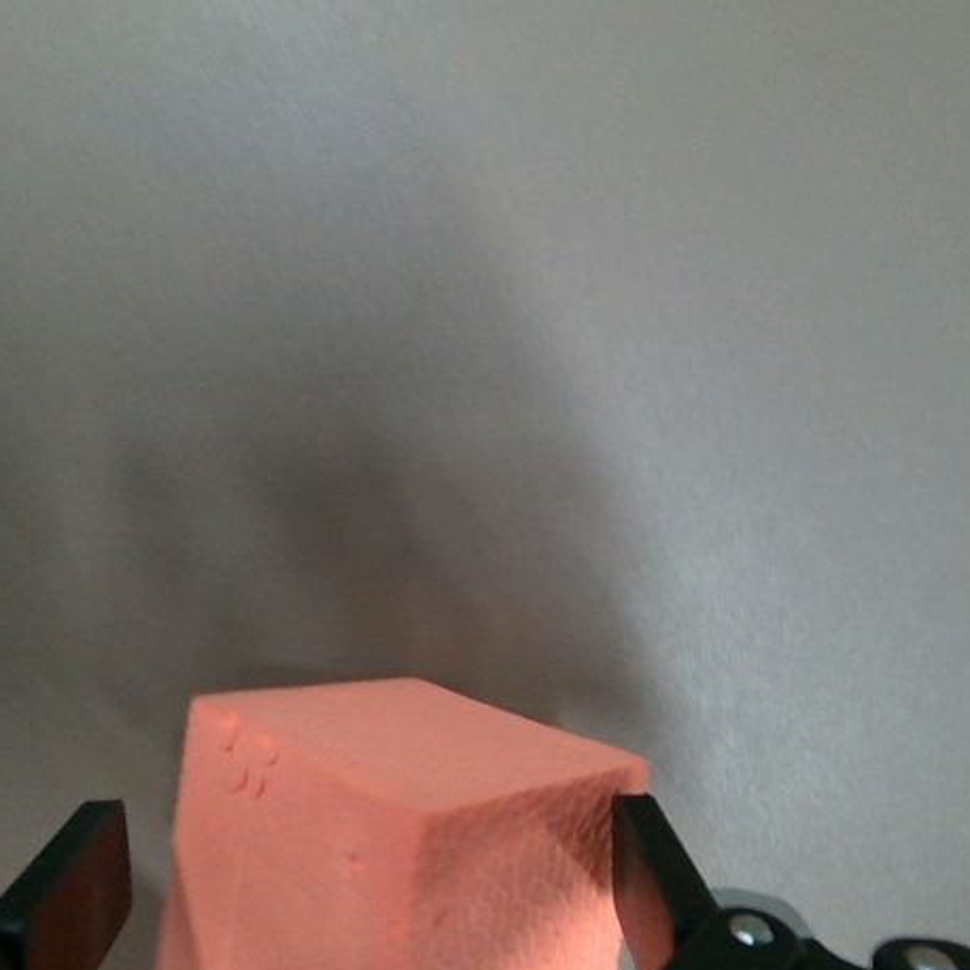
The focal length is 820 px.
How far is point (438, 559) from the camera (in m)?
0.189
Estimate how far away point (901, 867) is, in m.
0.180
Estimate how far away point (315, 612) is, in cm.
19.2
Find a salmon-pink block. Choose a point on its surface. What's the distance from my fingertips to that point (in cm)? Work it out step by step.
Where the fingertips would meet: at (371, 811), depth ≈ 16.4 cm
Salmon-pink block: at (393, 850), depth ≈ 11.7 cm
Ahead = object depth - fingertip depth = 11.7 - 16.4 = -4.7 cm
Right of the fingertips ≈ 0.6 cm
Down from the fingertips ≈ -1.2 cm
Distance = √(ahead² + right² + down²) = √((-4.7)² + 0.6² + (-1.2)²) = 4.9 cm
